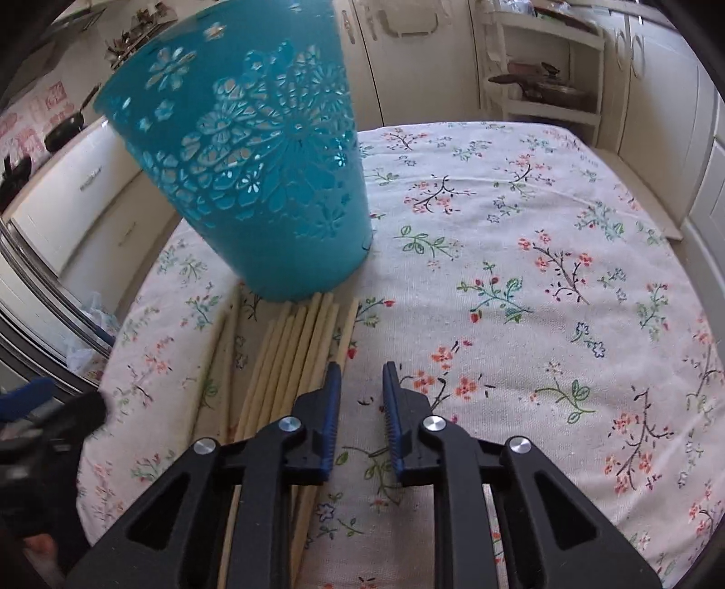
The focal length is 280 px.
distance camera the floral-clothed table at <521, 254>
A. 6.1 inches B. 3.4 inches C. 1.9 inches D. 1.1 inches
A

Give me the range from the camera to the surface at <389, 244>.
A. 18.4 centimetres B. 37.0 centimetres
A

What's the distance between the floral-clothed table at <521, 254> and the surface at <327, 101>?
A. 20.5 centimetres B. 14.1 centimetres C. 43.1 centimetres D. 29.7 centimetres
B

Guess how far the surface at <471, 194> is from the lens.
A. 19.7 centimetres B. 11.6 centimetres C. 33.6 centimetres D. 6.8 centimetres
A

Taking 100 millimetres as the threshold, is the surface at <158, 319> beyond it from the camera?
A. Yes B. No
A

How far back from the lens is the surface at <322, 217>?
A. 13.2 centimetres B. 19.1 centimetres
A

